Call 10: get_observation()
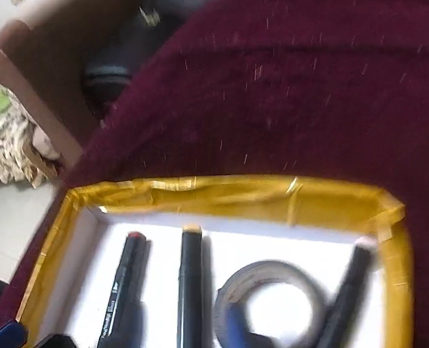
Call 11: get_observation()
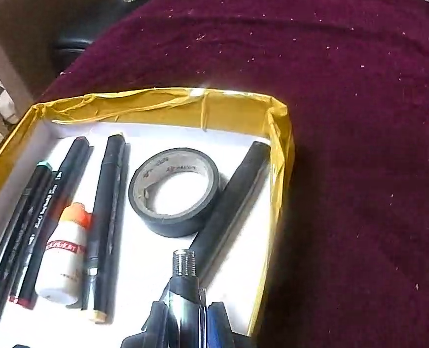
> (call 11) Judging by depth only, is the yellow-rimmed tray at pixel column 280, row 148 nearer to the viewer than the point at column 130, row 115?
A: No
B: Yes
B
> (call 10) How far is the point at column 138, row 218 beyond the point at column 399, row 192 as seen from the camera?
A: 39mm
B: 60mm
A
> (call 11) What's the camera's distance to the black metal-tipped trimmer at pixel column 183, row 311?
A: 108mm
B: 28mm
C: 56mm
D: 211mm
A
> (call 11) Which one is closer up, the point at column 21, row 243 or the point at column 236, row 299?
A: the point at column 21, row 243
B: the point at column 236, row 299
B
